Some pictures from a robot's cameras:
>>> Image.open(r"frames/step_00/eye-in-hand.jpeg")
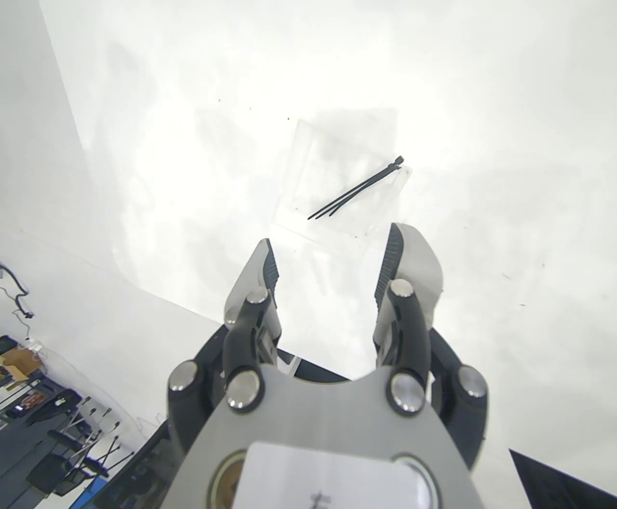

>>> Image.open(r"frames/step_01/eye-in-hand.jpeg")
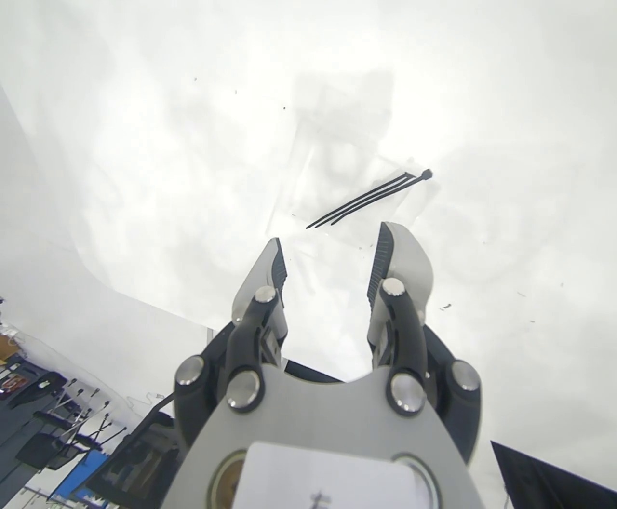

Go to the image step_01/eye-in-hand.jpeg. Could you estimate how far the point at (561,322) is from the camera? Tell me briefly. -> Estimated at 20.2 centimetres.
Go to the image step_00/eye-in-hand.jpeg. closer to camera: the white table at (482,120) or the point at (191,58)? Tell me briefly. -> The white table at (482,120) is the nearer one.
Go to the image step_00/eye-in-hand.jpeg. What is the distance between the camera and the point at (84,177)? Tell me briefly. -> It's roughly 131.3 centimetres from the lens.
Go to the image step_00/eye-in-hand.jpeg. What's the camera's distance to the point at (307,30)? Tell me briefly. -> I'd say 17.0 centimetres.
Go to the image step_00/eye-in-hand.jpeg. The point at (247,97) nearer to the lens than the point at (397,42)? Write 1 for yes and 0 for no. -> 0
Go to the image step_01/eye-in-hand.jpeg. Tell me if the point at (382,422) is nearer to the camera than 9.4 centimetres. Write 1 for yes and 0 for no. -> 1
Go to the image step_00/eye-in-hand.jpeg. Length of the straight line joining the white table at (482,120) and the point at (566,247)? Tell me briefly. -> Estimated: 13.3 centimetres.
